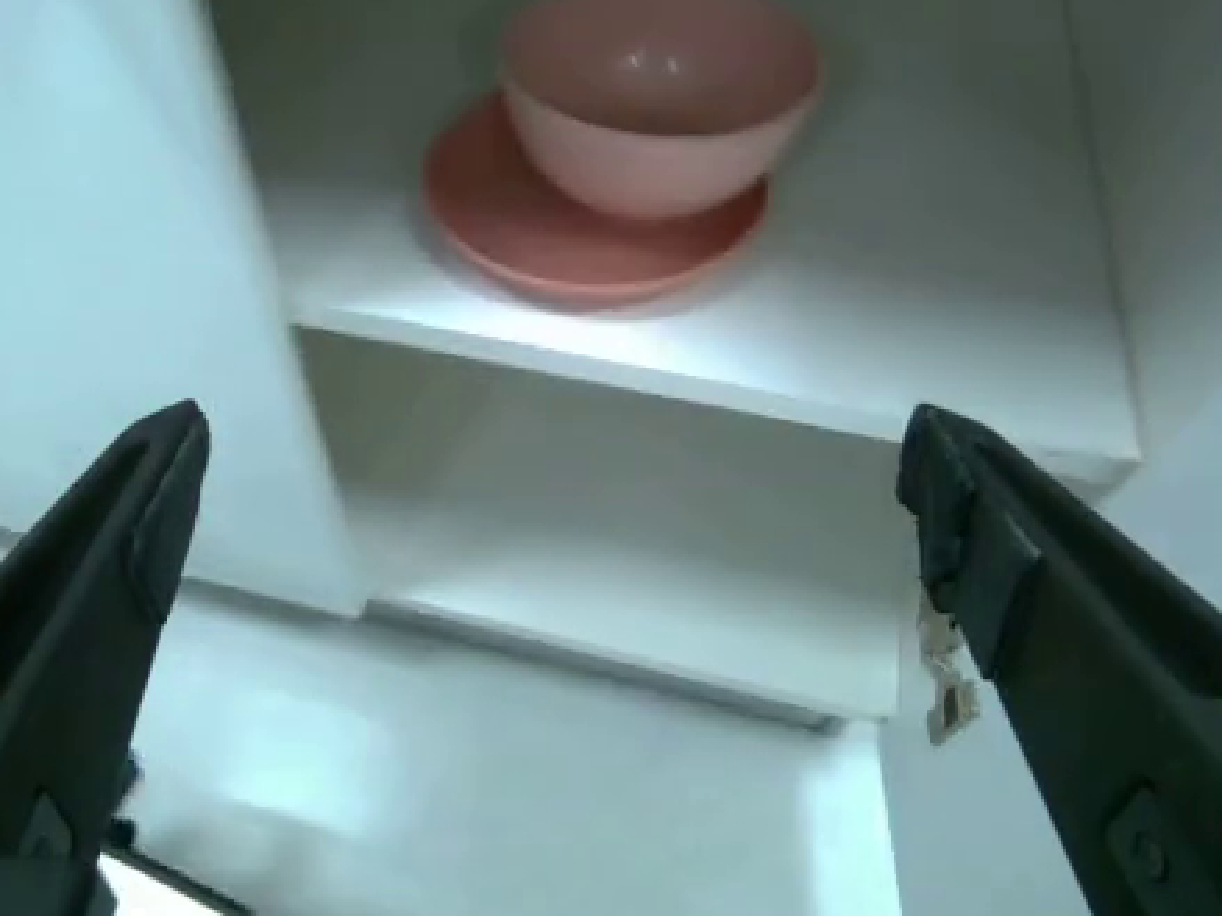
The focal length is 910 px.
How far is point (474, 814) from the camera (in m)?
0.67
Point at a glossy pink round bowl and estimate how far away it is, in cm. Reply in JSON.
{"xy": [658, 62], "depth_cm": 44.4}
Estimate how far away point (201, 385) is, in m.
0.46
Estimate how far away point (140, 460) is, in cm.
10.6
